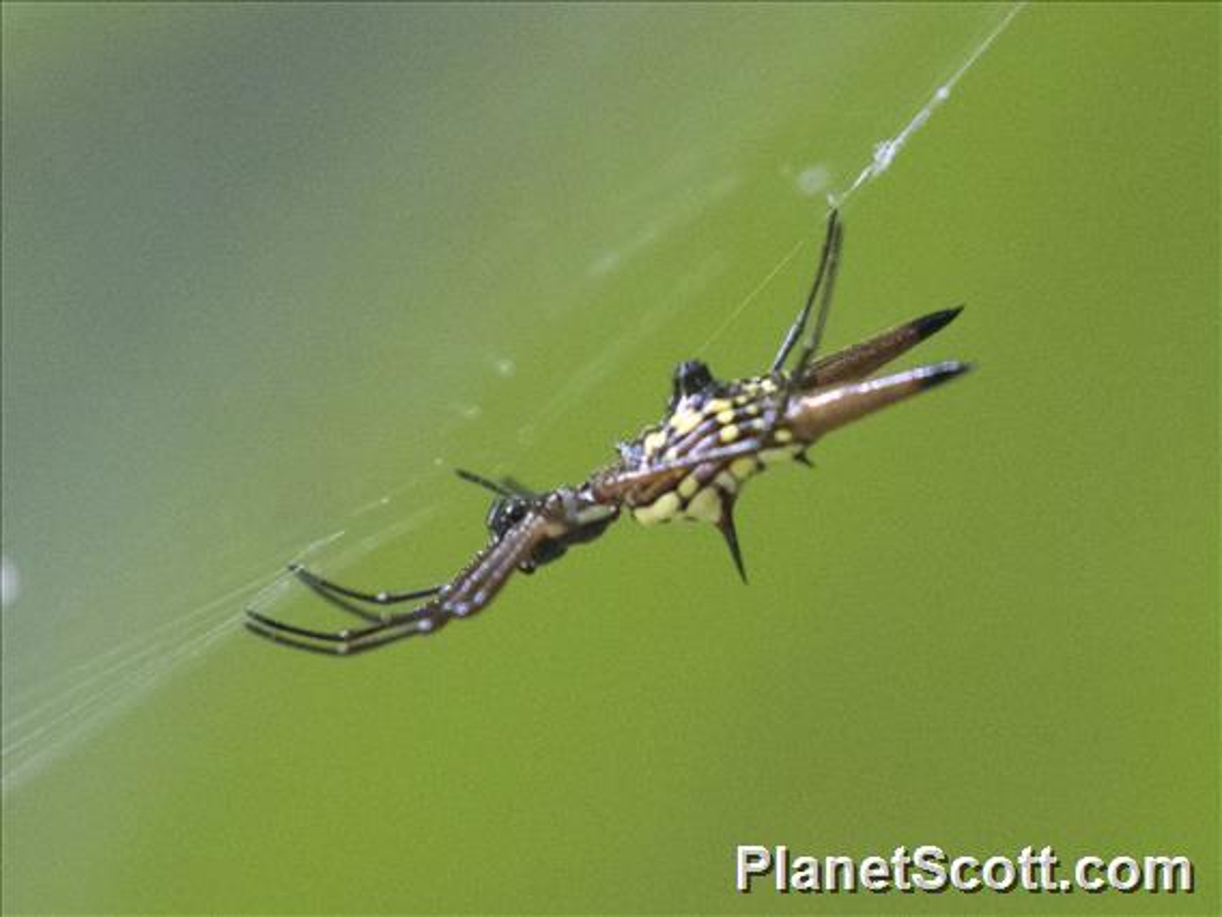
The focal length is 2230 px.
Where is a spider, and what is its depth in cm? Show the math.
Location: (655, 468)
Opposite edges: (306, 649), (958, 313)
Span in pixels = √((958 - 306)² + (649 - 313)²) = 733 px
Physical span ≈ 2.1 cm
Distance from the camera = focal length · physical span / span in pixels = 2230 · 2.1 / 733 = 6.4 cm
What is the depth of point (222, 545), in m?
0.068
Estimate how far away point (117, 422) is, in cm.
6.9
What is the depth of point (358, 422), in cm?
6.9
